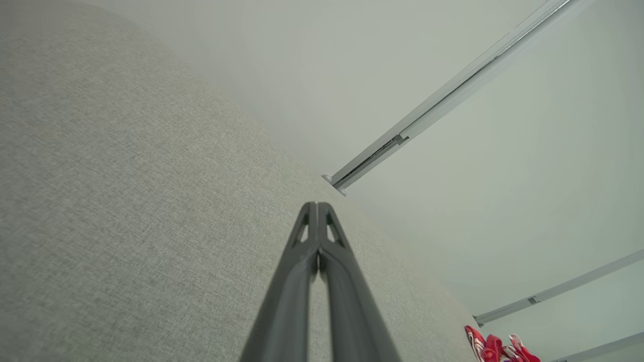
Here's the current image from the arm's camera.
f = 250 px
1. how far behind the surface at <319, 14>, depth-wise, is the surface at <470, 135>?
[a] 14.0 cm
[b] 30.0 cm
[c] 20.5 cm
a
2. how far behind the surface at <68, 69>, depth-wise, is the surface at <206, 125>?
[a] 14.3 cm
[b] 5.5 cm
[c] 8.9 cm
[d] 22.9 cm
c
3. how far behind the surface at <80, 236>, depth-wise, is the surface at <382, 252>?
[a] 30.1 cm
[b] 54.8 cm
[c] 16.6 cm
a
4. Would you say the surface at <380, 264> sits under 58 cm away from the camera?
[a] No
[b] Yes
b
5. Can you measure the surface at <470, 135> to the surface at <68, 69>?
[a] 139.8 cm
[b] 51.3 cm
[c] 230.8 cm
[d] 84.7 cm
d
